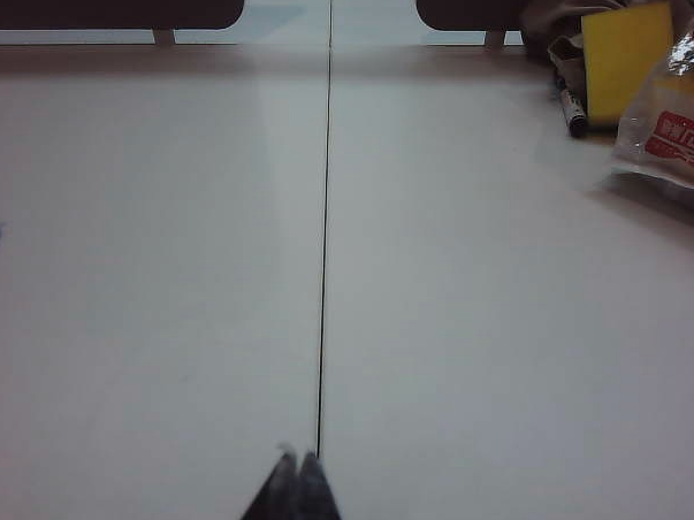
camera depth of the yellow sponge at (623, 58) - 439 mm
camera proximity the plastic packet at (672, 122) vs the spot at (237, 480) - the spot at (237, 480)
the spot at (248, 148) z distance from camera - 428 mm
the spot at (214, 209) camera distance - 357 mm
